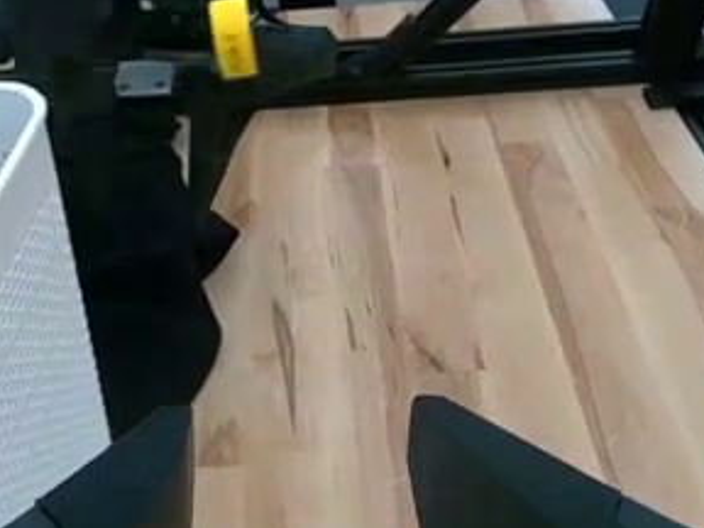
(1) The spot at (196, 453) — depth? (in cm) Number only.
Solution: 43.3
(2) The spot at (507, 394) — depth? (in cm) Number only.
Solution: 45.9
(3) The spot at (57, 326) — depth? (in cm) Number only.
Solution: 28.5
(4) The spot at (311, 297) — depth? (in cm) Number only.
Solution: 51.9
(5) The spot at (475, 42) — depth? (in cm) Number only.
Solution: 70.9
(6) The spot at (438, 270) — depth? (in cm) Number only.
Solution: 53.5
